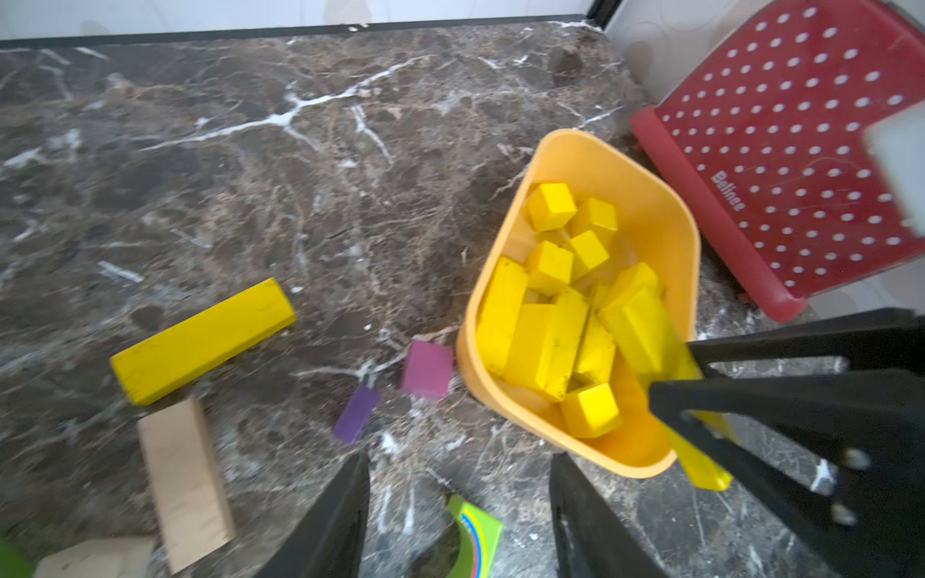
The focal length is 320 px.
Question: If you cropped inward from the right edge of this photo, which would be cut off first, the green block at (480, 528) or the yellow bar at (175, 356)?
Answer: the green block

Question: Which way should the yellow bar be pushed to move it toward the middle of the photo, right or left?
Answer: right

